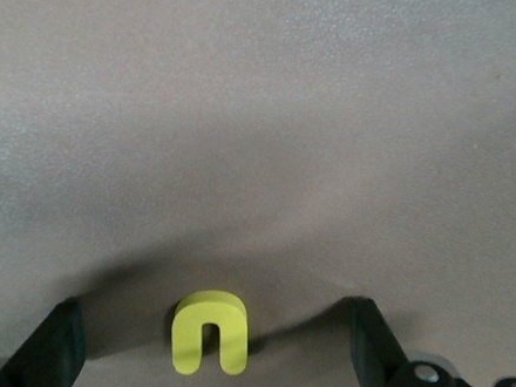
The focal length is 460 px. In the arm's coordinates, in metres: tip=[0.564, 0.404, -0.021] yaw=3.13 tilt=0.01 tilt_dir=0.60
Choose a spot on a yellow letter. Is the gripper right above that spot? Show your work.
Yellow letter: pixel (210, 312)
Going straight down, the gripper lands at: (217, 306)
Gap right in the picture ≈ -0.001 m
Gap up in the picture ≈ 0.011 m
Picture right, in the arm's axes = (cos(yaw), sin(yaw)) = (cos(3.13), sin(3.13)) = (-1.000, 0.012)
Picture up, in the arm's axes = (-sin(yaw), cos(yaw)) = (-0.012, -1.000)
Move = gap right · picture right + gap up · picture up = -0.001 · (-1.000, 0.012) + 0.011 · (-0.012, -1.000) = (0.001, -0.011) m
Target = tip + move = (0.564, 0.404) + (0.001, -0.011) = (0.565, 0.393) m
Distance to move = √(0.001² + (-0.011)²) = 0.011 m
Lined up (within 0.02 m)? 0.011 < 0.02, so yes
